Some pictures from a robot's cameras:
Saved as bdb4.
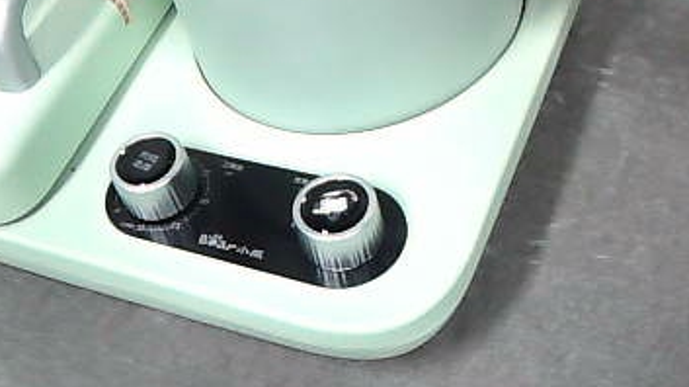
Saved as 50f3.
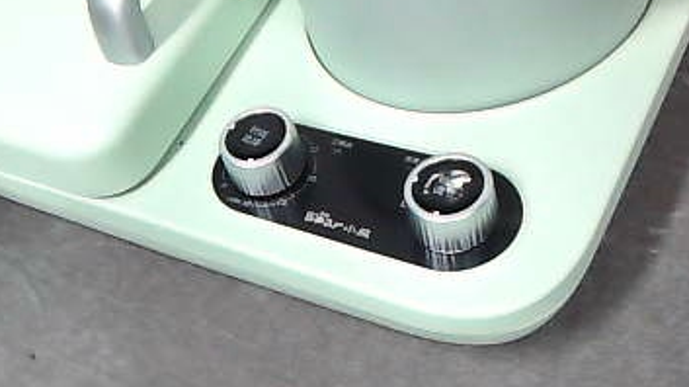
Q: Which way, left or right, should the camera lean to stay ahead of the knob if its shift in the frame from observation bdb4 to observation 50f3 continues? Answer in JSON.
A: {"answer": "right"}
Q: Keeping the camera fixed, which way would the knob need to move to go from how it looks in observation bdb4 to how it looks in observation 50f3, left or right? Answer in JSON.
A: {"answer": "right"}
